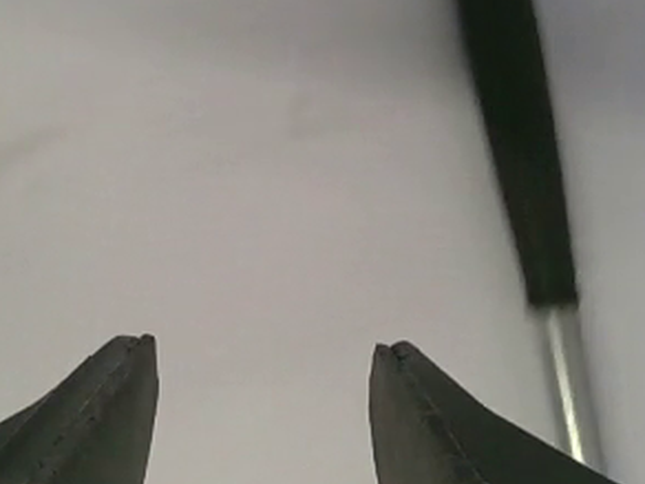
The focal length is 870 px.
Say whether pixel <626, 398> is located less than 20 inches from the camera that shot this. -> yes
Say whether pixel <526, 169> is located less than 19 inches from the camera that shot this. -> yes
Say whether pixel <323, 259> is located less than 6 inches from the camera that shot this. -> no
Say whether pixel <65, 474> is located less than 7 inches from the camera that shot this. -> yes
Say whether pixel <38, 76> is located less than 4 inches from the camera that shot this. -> no
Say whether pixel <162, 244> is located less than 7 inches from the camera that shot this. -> no
